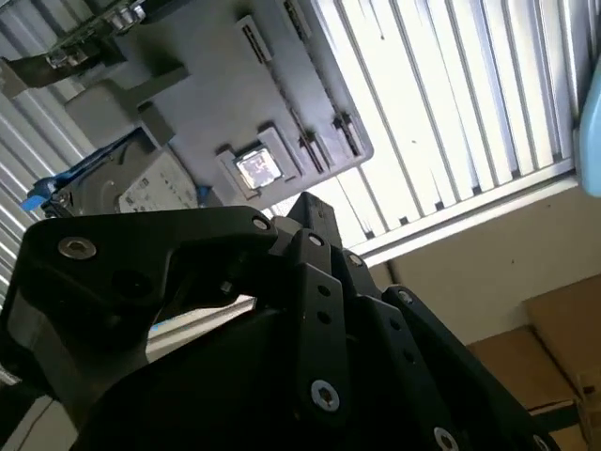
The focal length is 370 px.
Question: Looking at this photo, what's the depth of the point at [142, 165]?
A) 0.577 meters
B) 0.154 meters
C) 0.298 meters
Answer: C

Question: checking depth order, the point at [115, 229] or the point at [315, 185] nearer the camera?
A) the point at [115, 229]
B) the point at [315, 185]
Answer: A

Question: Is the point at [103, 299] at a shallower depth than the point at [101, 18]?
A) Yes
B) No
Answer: A

